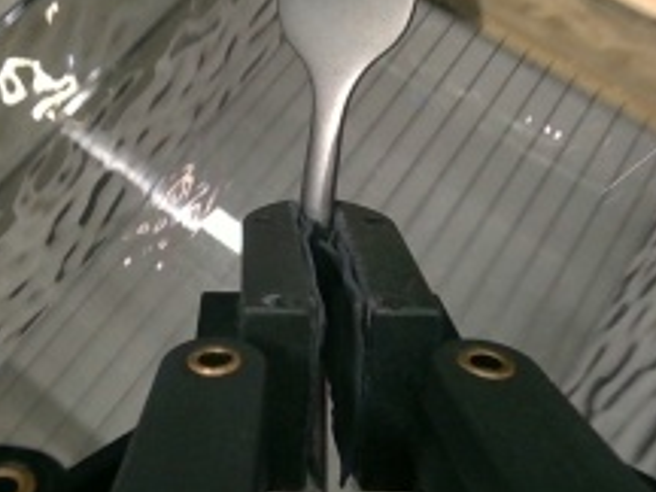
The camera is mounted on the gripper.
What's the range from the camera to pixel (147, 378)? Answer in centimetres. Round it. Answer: The camera is 21 centimetres from pixel (147, 378).
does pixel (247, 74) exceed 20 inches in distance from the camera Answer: no
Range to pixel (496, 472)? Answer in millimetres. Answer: 59 millimetres.
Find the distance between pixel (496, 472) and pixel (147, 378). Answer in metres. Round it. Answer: It comes to 0.16 metres.
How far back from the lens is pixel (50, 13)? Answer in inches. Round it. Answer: That's 7 inches.
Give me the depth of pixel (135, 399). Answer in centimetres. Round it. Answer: 20 centimetres or so.
